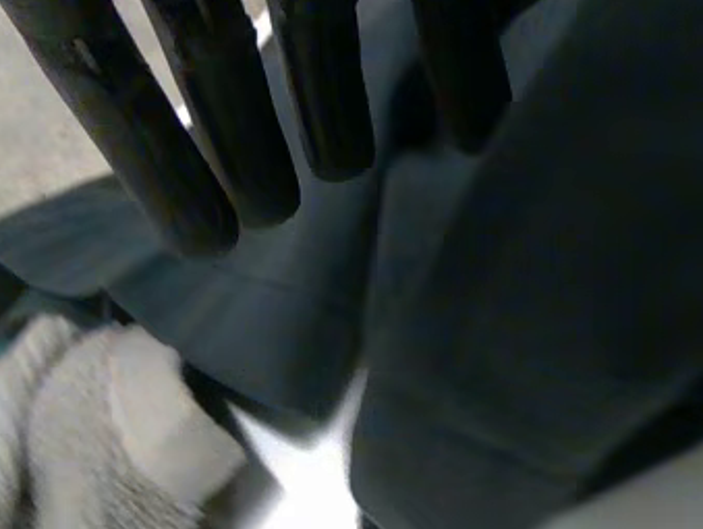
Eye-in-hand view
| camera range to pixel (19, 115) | 62.6cm |
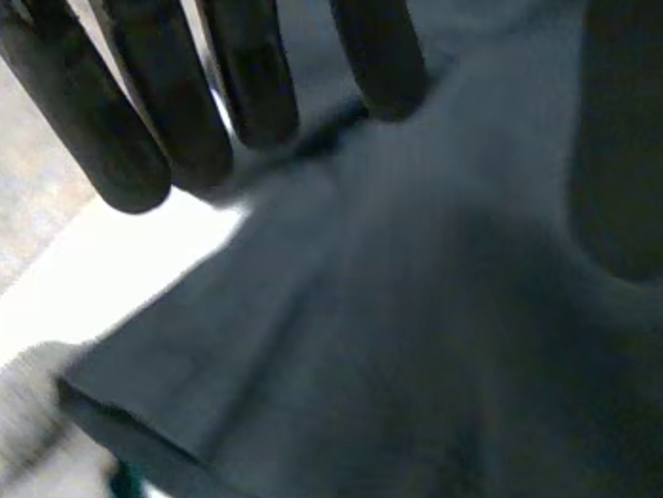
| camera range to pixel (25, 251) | 62.0cm |
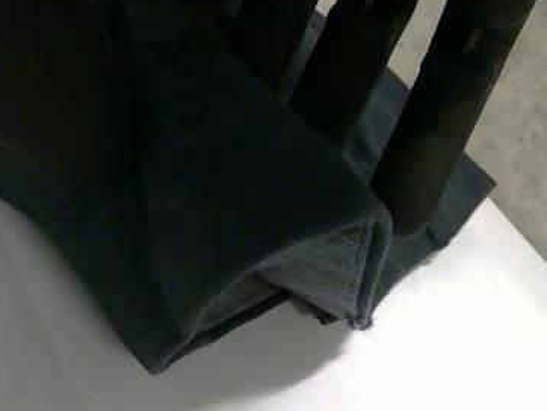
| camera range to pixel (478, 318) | 32.2cm |
